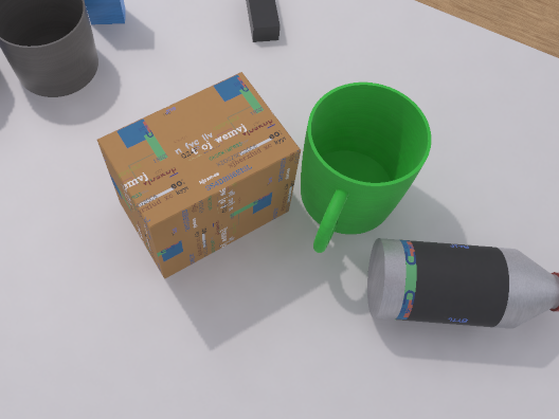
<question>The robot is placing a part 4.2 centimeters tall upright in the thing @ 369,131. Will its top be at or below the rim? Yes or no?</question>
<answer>yes</answer>
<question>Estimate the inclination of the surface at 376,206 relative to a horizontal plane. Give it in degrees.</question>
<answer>88</answer>
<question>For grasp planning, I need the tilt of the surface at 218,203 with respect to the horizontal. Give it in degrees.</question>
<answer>90</answer>
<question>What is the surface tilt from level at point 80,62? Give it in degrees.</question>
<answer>88</answer>
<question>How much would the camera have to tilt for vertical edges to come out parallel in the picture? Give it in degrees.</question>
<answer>63</answer>
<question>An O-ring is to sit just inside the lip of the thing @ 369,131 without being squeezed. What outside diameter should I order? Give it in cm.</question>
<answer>8.6</answer>
